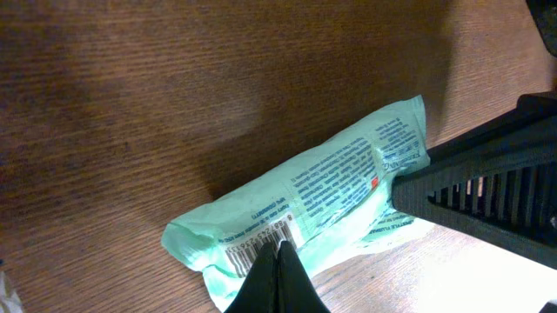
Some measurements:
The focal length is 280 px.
Query: So how far away from us is the spot at pixel <416, 243> in this picture in cm? A rough figure will do.
Result: about 21 cm
Query: Straight-line distance, the spot at pixel <541, 274> to the spot at pixel <55, 172> in cm? A rough figure will do.
Result: about 61 cm
Query: What's the z-distance of the spot at pixel <236, 75> from the camera in cm? A rough figure will do.
Result: about 11 cm
Query: The spot at pixel <55, 172> — depth in cm? A rough figure will do.
Result: about 9 cm
Query: In this image, which is closer: the spot at pixel <541, 274> or the spot at pixel <264, 138>?
Result: the spot at pixel <264, 138>
Query: From this vantage point, how far off is the spot at pixel <426, 289> in cm? A rough figure will do.
Result: about 24 cm
